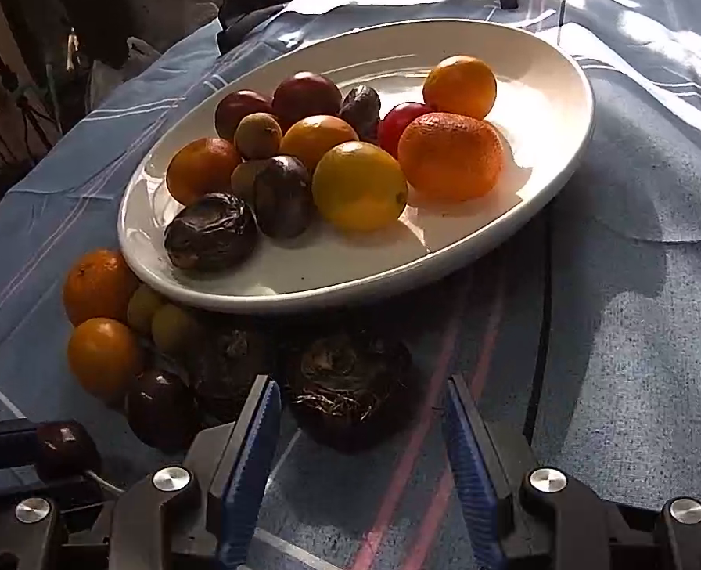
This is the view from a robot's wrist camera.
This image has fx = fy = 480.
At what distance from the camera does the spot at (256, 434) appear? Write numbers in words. ten centimetres
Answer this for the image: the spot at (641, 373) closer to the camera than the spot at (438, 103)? yes
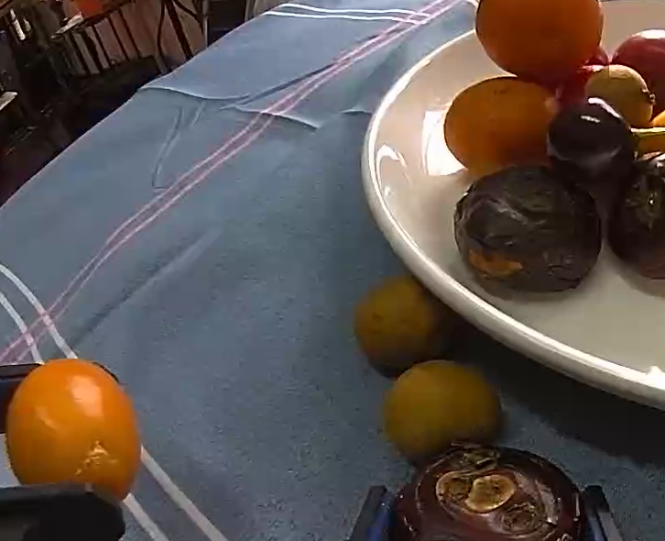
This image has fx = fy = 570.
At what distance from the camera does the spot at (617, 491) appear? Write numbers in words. eleven centimetres
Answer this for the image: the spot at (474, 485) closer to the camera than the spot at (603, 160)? yes
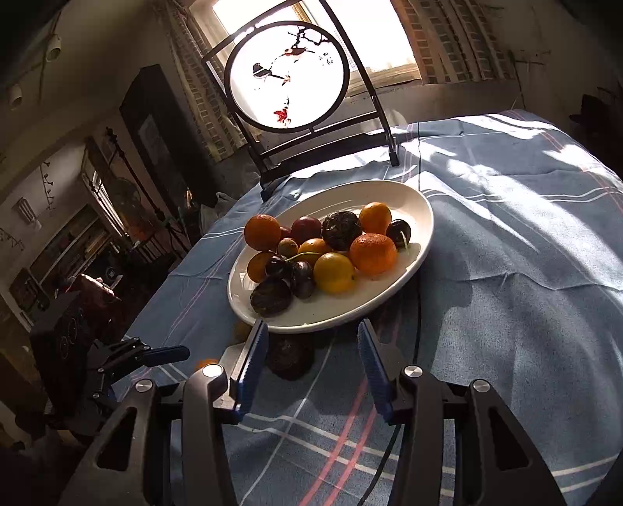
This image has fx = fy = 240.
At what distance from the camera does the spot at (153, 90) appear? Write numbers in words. one hundred seven centimetres
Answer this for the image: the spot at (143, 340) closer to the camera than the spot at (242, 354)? no
